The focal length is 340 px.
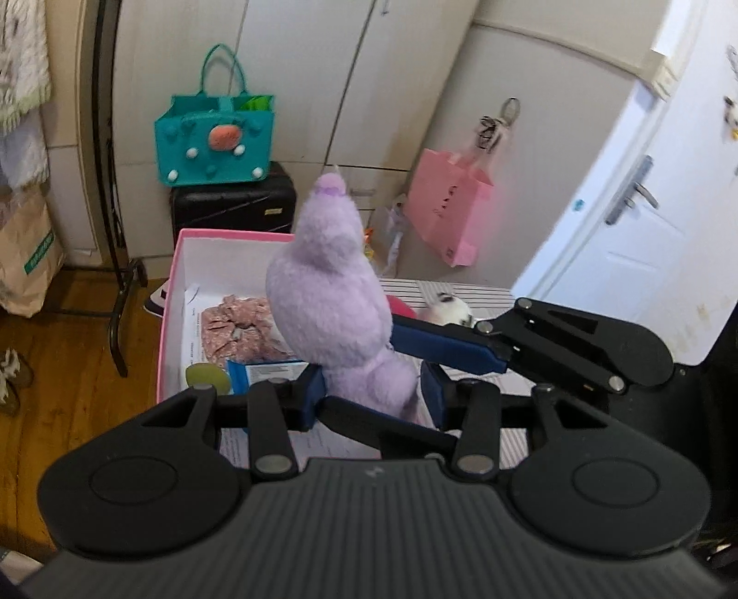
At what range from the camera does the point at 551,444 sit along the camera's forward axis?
61 mm

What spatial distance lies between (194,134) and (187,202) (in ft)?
0.591

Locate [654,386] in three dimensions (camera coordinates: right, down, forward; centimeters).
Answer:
(12.8, 4.6, 11.2)

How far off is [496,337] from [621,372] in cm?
6.3

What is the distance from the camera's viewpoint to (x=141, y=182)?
2.824ft

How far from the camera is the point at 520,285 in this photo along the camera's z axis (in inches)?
33.74

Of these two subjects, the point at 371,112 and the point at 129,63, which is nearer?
the point at 129,63

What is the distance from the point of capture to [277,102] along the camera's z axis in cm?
88.5

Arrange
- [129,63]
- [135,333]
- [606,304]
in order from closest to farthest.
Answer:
[129,63]
[135,333]
[606,304]

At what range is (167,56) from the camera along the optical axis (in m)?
0.636

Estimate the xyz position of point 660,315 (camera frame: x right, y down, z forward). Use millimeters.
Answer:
(1317, 138, 1161)

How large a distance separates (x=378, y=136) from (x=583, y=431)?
3.896 ft

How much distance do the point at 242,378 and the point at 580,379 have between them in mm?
310

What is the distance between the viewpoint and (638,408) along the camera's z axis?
10.6 cm

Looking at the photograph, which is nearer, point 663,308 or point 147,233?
point 147,233

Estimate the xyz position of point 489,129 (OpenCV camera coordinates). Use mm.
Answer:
(321, -431, 844)

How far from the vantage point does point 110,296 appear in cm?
101.0

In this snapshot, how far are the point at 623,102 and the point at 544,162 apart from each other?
0.271 meters

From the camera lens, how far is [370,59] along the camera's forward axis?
887mm

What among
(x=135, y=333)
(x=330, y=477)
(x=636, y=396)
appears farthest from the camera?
(x=135, y=333)

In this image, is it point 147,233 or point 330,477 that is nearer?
point 330,477

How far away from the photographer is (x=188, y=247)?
0.348m

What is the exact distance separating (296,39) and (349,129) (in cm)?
36.2
